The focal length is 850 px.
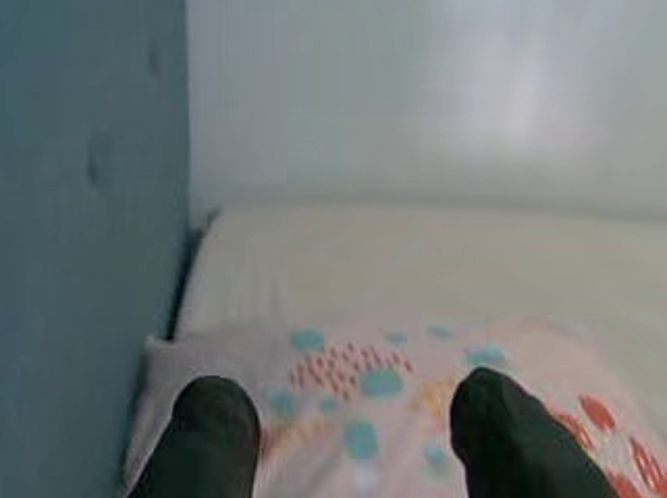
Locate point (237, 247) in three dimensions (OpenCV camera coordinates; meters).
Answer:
(-0.095, 0.000, 0.822)

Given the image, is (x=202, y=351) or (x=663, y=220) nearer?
(x=202, y=351)

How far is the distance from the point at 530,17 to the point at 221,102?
1.050ft

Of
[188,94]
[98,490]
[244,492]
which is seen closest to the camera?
[244,492]

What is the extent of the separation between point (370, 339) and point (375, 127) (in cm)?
41.2

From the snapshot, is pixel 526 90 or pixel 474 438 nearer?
pixel 474 438

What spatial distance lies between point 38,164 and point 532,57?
0.650 metres

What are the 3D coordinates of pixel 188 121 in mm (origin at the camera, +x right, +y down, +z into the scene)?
(-149, -129, 853)

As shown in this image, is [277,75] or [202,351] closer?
[202,351]

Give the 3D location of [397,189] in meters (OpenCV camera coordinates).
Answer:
(0.069, -0.063, 0.917)

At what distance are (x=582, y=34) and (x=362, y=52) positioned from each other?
0.723 ft

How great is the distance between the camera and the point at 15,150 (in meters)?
0.286

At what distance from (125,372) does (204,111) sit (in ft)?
1.358

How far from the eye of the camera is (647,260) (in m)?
0.858

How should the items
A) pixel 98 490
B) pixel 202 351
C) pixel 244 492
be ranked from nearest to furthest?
1. pixel 244 492
2. pixel 98 490
3. pixel 202 351

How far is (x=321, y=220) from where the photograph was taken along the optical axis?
871mm

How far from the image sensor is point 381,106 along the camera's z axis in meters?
0.876

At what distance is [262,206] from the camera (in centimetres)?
89.4

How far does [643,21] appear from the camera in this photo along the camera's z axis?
2.793 feet

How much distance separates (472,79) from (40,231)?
626 mm

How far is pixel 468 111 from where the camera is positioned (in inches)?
34.79

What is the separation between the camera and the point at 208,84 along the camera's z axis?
0.851 meters

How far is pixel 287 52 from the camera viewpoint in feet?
2.774
